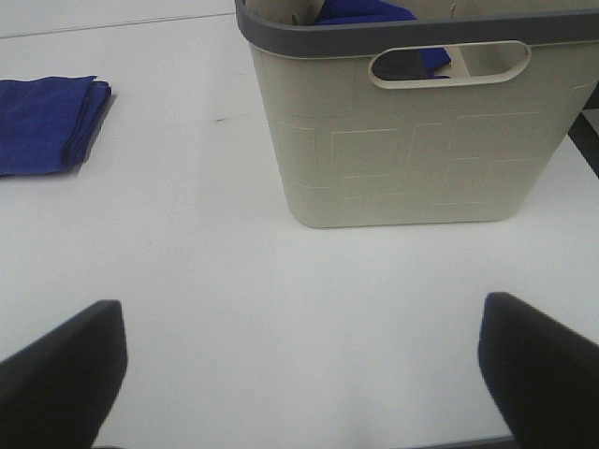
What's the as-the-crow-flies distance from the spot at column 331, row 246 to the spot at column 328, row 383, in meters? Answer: Roughly 0.12m in a straight line.
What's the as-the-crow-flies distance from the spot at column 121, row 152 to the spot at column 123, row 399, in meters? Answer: Roughly 0.27m in a straight line.
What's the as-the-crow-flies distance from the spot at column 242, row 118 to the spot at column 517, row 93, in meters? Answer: Roughly 0.31m in a straight line.
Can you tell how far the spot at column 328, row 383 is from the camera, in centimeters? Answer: Close to 35cm.
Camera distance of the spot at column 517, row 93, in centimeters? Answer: 29cm from the camera.
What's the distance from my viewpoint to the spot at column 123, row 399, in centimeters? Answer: The camera is 35cm from the spot at column 123, row 399.
